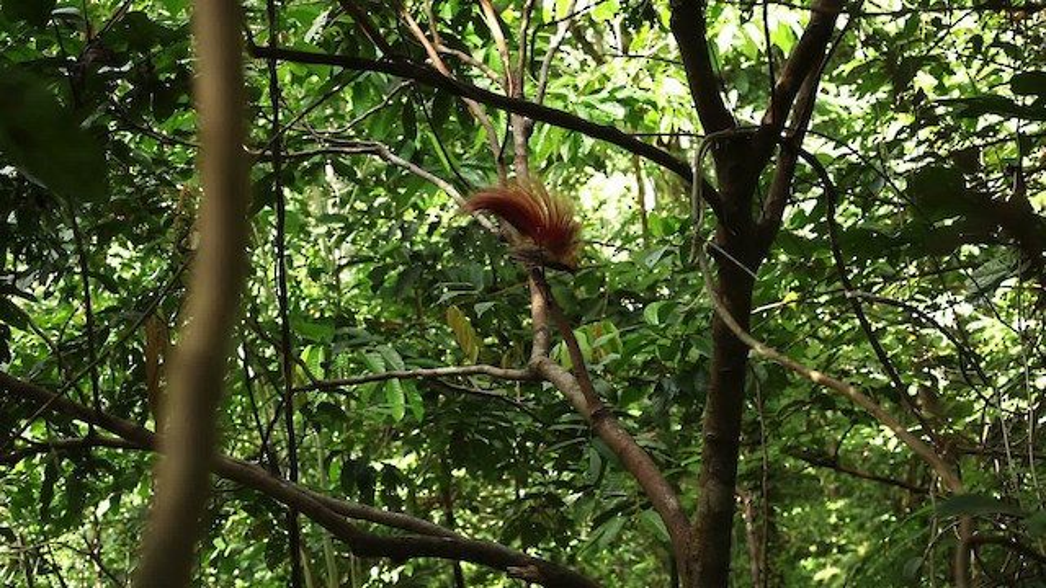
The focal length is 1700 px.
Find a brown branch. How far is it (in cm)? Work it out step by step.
Pixel: (491, 102)
Edge pixels: (252, 49), (713, 190)
Apparent size = sqrt((713 - 252)^2 + (190 - 49)^2) = 482 px
Actual size ≈ 136.2 cm
Depth = focal length * actual size / apparent size = 1700 * 136.2 / 482 = 480.4 cm
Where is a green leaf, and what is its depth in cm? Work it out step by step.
Pixel: (974, 507)
Edge pixels: (937, 507), (1020, 510)
Apparent size = sqrt((1020 - 937)^2 + (510 - 507)^2) = 83 px
Actual size ≈ 17.2 cm
Depth = focal length * actual size / apparent size = 1700 * 17.2 / 83 = 352.3 cm
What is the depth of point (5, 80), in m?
2.894
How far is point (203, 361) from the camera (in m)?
2.269
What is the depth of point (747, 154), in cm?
518.6
